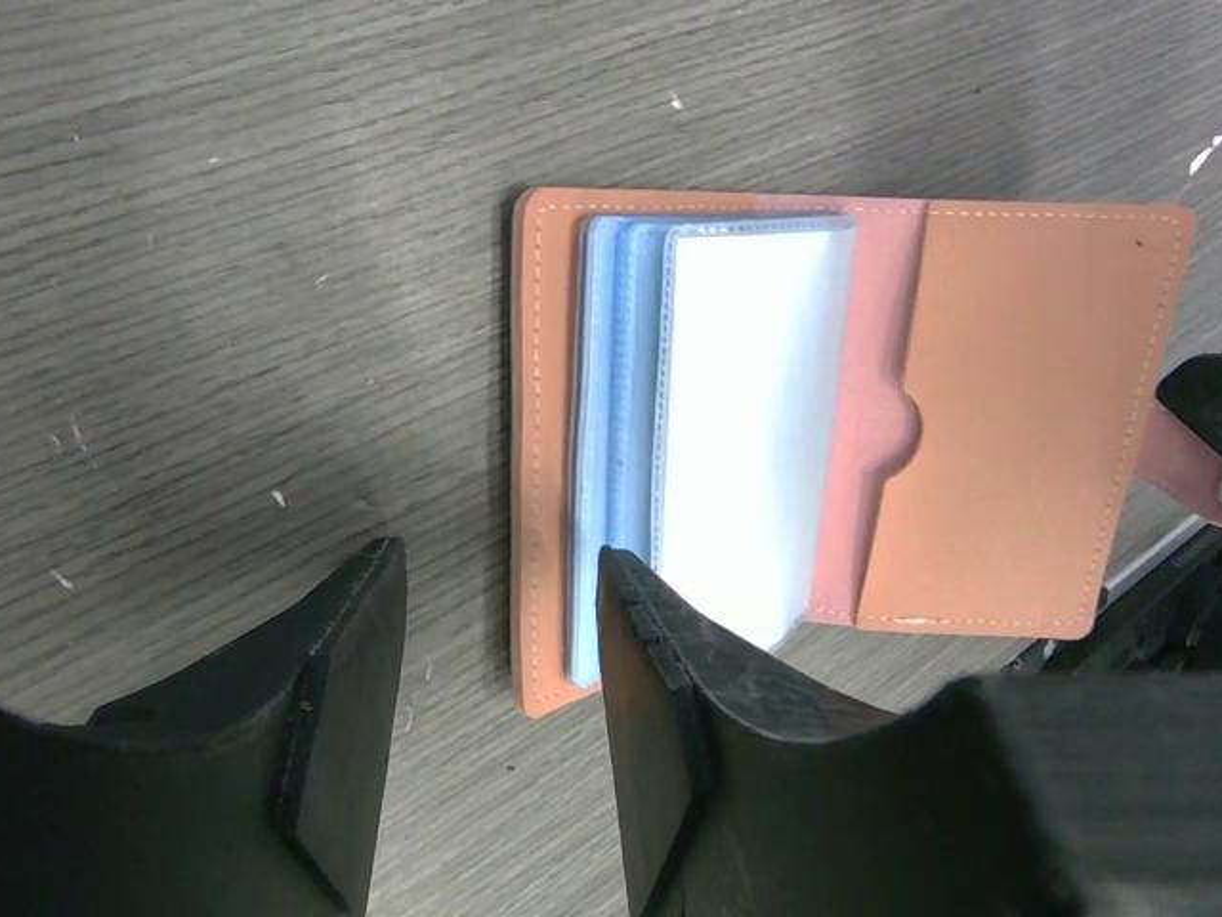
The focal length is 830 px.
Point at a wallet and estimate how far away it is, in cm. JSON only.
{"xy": [1009, 304], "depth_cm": 18.0}
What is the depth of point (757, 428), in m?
0.175
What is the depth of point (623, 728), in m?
0.108
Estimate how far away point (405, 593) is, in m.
0.144
